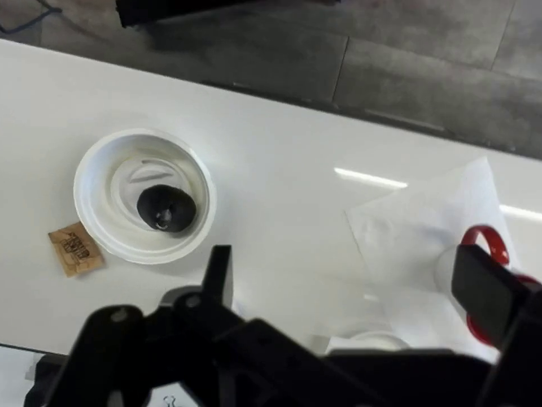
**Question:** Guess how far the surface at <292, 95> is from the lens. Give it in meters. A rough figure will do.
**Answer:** 1.31 m or so.

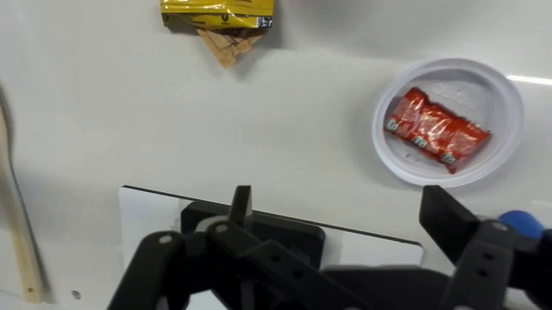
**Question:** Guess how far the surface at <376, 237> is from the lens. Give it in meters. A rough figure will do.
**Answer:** 0.27 m or so.

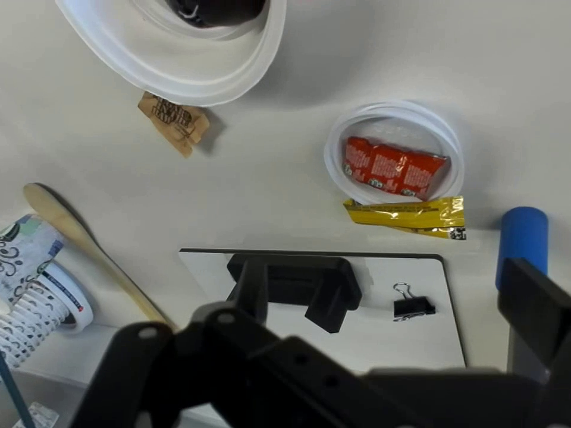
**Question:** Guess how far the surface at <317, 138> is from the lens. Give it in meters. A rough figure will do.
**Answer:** 0.33 m or so.

